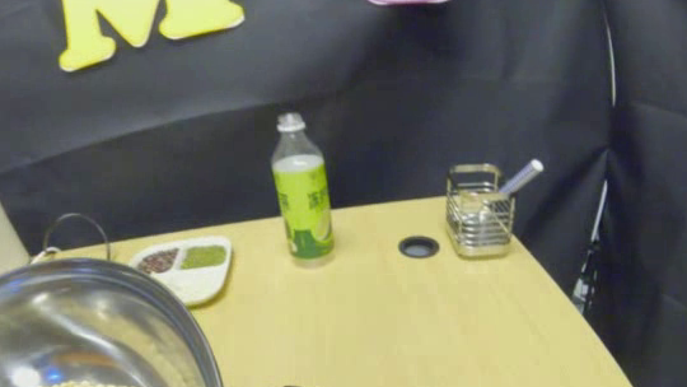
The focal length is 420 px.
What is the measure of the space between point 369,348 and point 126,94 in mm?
653

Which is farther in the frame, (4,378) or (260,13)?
(260,13)

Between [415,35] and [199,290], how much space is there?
24.31 inches

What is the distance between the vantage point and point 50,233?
72.5 centimetres

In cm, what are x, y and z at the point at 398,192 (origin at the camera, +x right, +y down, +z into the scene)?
(11.1, -0.4, 81.9)

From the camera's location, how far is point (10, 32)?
0.563 metres

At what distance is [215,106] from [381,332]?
1.783 ft

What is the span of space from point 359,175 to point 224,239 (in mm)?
313

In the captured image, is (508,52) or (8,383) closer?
(8,383)

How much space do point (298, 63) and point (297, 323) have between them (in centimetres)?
51.9

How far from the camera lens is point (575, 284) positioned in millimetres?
900

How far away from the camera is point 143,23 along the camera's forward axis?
639mm

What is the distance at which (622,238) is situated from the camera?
0.733 metres

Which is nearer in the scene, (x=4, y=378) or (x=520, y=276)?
(x=4, y=378)

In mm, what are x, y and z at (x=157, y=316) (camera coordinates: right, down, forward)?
(-97, 71, 190)

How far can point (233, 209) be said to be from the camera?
0.801m

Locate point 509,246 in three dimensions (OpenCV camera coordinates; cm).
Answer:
(22.0, 6.8, 50.7)

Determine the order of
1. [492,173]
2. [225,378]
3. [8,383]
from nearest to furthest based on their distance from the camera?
[8,383], [225,378], [492,173]

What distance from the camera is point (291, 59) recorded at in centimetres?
70.9

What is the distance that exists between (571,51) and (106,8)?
0.894 m

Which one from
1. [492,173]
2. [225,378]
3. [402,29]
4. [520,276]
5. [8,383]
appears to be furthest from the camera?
[402,29]

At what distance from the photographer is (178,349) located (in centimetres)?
18.0

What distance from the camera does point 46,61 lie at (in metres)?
0.615
